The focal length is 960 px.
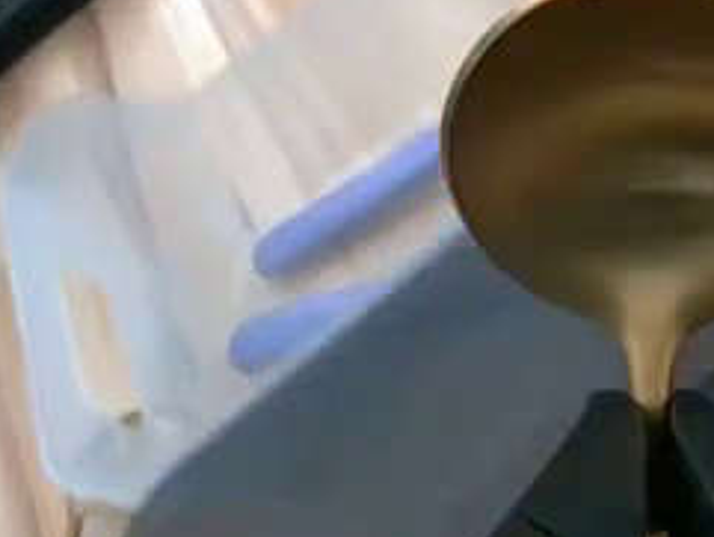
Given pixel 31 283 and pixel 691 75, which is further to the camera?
pixel 31 283

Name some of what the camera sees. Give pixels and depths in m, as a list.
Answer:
- gold spoon (644, 140): 0.102 m

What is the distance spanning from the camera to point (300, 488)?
20.0 cm

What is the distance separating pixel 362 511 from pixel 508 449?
35 millimetres

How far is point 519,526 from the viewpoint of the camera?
7.1cm

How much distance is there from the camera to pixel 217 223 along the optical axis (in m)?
0.36

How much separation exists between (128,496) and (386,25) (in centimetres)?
21.9

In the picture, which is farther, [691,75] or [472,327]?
[472,327]

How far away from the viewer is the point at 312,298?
30.9 centimetres

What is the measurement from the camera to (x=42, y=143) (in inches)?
11.54

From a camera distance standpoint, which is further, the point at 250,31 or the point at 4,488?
the point at 250,31

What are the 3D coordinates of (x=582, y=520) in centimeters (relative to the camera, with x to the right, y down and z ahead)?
(1.7, 1.9, 7.2)

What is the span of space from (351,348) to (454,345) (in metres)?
0.02

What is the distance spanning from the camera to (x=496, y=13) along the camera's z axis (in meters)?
0.33

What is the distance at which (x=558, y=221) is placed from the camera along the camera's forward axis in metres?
0.10

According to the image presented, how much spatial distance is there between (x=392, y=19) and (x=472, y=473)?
0.655ft

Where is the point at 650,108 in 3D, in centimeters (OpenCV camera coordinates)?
(3.2, -1.7, 10.1)

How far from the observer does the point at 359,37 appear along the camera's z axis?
0.37 metres
